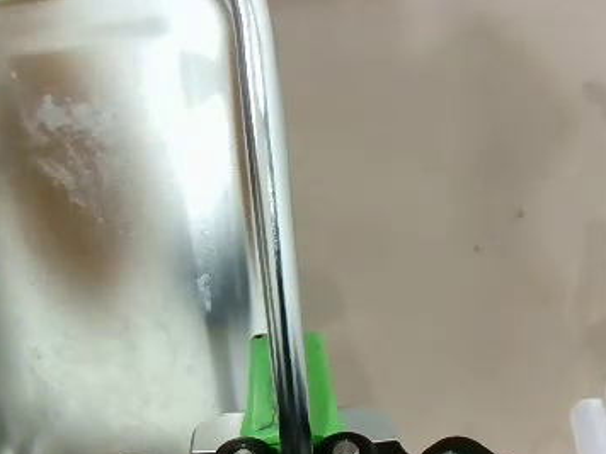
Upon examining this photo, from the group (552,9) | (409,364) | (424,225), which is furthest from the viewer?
(409,364)

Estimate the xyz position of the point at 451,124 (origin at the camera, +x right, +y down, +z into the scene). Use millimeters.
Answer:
(67, -46, 273)

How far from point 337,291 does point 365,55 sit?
11.5 centimetres

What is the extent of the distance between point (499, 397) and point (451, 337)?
47 mm

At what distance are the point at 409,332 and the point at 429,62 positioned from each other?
13.4cm

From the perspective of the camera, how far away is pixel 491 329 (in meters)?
0.30

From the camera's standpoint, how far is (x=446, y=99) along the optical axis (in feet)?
0.88

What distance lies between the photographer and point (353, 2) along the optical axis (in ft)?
0.85

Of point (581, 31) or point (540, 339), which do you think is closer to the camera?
point (581, 31)

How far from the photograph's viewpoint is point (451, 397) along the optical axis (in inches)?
12.46

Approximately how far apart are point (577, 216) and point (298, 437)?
21.6 centimetres

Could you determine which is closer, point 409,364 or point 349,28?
point 349,28

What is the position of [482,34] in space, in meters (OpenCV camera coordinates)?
(0.079, -0.086, 0.259)

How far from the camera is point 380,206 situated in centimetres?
28.8

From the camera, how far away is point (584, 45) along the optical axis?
25.4 centimetres

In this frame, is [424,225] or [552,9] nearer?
[552,9]

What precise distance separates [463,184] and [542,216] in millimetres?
42

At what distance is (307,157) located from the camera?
0.28 meters

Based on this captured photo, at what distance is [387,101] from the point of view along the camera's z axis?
273mm

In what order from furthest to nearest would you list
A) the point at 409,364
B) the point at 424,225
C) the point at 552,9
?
the point at 409,364 > the point at 424,225 > the point at 552,9

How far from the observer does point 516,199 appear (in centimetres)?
28.0

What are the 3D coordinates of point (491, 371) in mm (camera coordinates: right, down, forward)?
(99, 76, 310)

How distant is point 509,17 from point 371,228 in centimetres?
11.7
